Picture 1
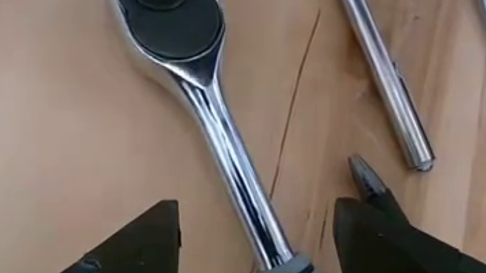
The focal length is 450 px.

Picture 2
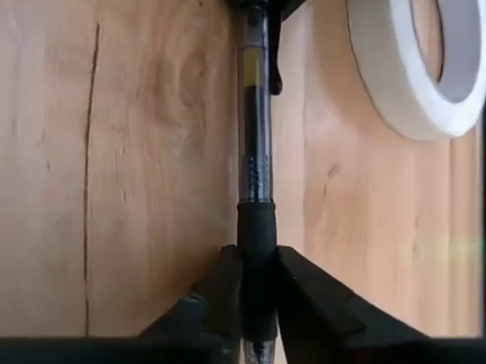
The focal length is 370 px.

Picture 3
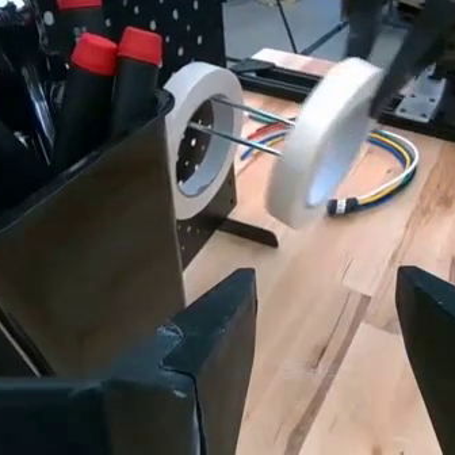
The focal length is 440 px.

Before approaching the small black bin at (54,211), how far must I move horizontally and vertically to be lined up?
8.1 cm left and 1.1 cm up in the gripper's own frame.

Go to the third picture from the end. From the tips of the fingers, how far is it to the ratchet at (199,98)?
5.3 cm, roughly.

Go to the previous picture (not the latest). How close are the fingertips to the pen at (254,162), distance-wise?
3.0 cm.

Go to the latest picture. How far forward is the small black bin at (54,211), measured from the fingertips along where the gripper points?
2.7 cm more.

